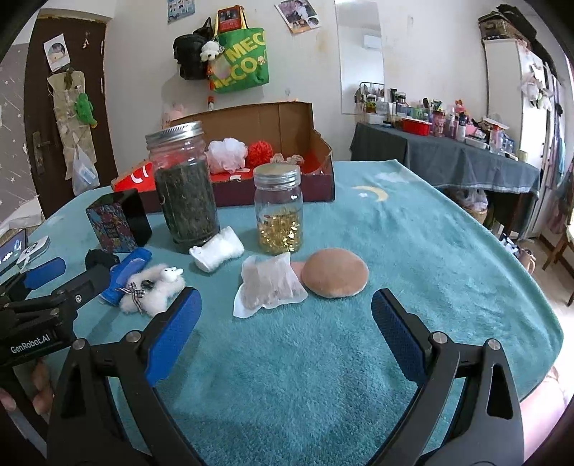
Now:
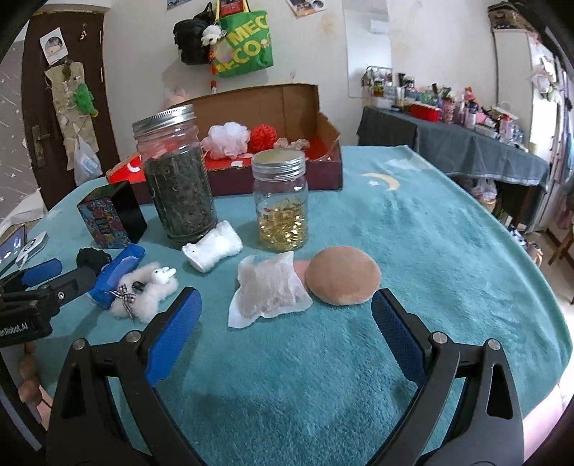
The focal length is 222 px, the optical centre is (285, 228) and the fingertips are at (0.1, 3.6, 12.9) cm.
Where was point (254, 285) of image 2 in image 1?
[256, 281]
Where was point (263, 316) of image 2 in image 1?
[264, 307]
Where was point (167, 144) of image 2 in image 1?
[176, 156]
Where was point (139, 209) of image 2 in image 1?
[145, 216]
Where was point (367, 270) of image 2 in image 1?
[356, 268]
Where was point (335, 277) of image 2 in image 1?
[327, 274]
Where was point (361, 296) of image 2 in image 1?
[350, 289]
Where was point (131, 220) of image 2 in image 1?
[138, 226]
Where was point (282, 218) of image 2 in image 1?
[280, 224]
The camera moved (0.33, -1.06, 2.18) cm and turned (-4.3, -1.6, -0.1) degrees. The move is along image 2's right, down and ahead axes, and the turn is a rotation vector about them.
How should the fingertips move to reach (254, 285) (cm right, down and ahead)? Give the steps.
Same point in image 1: (256, 281)
Lens distortion: small
With the camera's turn undone = (256, 281) rotated by (4.3, 1.6, 0.1) degrees = (263, 263)
Parallax in y = 263 - 285 = -22 px
Pixels from centre = 263 - 228 = 35 px
Depth = (focal length · move down - pixels from centre · move ahead) / parallax = (222 · (-1.06) - 35 · 2.18) / (-22) = (-235.32 - 76.3) / (-22) = -311.62 / (-22) = 14.2 cm
Right of the camera = (x - centre x) · depth / focal length = (254 - 285) · 14.2 / 222 = -2.0 cm
Down from the camera = (y - centre y) · depth / focal length = (285 - 228) · 14.2 / 222 = 3.6 cm
From the fingertips = (right, down, depth) - fingertips = (-2.0, 3.6, 14.2) - (0.1, 3.6, 12.9) = (-2.1, 0.0, 1.3) cm
Would closing now pinch that exact spot? maybe
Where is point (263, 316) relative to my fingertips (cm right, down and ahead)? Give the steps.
Same point in image 1: (264, 307)
Lens distortion: small
With the camera's turn undone = (264, 307) rotated by (4.3, 1.6, 0.1) degrees = (271, 289)
Parallax in y = 289 - 316 = -27 px
Pixels from centre = 289 - 228 = 61 px
Depth = (focal length · move down - pixels from centre · move ahead) / parallax = (222 · (-1.06) - 61 · 2.18) / (-27) = (-235.32 - 132.98) / (-27) = -368.3 / (-27) = 13.6 cm
Right of the camera ≈ -1.4 cm
Down from the camera ≈ 5.7 cm
From the fingertips = (right, down, depth) - fingertips = (-1.4, 5.7, 13.6) - (0.1, 3.6, 12.9) = (-1.5, 2.1, 0.7) cm
Would closing now pinch that exact spot? no
